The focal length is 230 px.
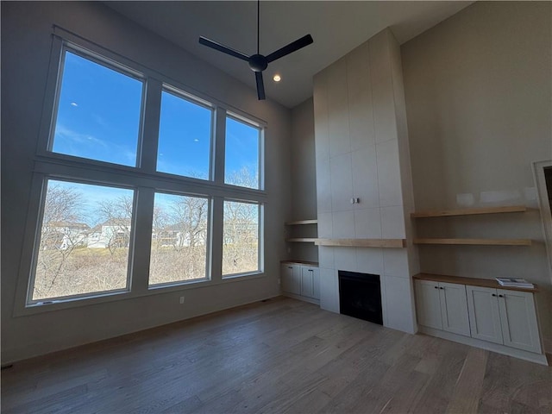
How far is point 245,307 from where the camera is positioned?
4801mm

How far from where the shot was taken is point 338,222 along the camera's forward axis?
4.58m

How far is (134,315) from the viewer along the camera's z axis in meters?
3.60

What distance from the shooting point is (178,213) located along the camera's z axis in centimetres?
434

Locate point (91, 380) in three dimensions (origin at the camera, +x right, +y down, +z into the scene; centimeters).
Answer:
(-194, 183, 238)

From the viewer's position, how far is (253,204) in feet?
18.4

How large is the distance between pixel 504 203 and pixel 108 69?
6518 millimetres

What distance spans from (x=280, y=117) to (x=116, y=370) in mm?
6223

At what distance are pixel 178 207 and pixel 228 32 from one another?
11.1ft

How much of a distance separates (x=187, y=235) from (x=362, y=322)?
3.57 metres

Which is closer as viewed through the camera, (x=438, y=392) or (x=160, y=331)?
(x=438, y=392)

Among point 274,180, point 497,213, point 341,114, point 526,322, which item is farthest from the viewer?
point 274,180

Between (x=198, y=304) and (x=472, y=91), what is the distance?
5971mm

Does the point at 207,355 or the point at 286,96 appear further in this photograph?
the point at 286,96

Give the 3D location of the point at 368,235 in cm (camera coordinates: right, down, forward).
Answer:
(166, 50, 404)

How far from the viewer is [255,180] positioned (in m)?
5.77

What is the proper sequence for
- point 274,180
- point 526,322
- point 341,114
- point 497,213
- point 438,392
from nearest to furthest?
point 438,392 → point 526,322 → point 497,213 → point 341,114 → point 274,180

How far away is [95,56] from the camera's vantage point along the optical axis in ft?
12.0

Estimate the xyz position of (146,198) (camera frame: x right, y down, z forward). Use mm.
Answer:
(-2236, -141, 3896)

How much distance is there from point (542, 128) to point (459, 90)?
126 centimetres

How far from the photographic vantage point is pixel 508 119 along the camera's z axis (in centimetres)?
328

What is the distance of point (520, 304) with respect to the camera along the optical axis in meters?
2.76

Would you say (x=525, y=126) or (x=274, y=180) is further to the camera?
(x=274, y=180)
